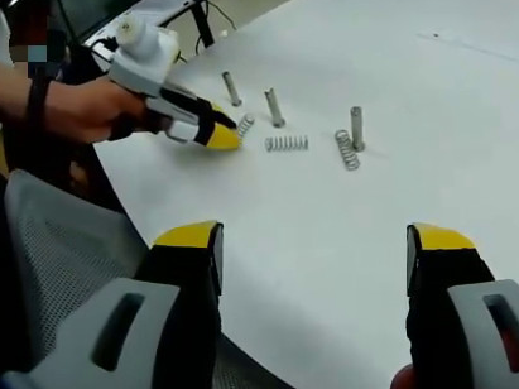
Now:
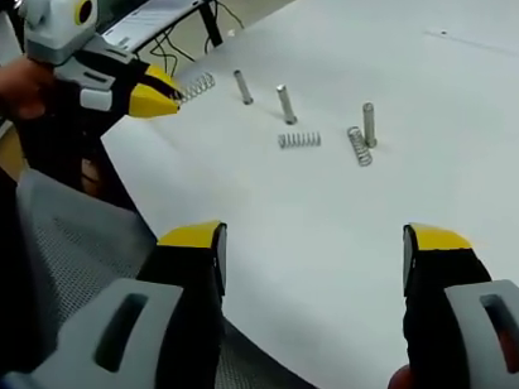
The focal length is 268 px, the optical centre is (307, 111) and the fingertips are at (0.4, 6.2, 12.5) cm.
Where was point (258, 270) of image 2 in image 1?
[254, 272]
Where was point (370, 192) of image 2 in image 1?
[361, 196]
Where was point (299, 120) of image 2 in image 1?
[287, 123]
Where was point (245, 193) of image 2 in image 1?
[234, 196]
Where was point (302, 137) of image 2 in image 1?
[289, 140]
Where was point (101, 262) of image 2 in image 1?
[89, 264]
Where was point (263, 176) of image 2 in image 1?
[250, 179]
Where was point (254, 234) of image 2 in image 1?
[247, 236]
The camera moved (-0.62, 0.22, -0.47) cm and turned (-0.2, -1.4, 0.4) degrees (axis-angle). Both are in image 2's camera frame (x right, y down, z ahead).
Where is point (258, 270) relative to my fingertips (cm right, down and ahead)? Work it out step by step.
In image 1: (254, 272)
Lens distortion: too large to triangulate
Depth: about 21.5 cm
Right of the camera: about -4.6 cm
Down from the camera: about 14.9 cm
From the fingertips = (right, down, depth) - fingertips = (-4.6, 14.9, 21.5) - (0.4, 6.2, 12.5) = (-5.0, 8.7, 9.0) cm
Between the fingers? no
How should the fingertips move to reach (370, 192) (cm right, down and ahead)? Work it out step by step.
In image 1: (361, 196)
Lens distortion: small
Corrected for the turn = (361, 196) rotated by (0.2, 1.4, -0.4) degrees = (368, 195)
Disparity in y = 195 - 192 = 3 px, too small to triangulate
Depth: about 26.1 cm
Right of the camera: about 6.4 cm
Down from the camera: about 8.3 cm
From the fingertips = (right, down, depth) - fingertips = (6.4, 8.3, 26.1) - (0.4, 6.2, 12.5) = (6.0, 2.1, 13.6) cm
Between the fingers? no
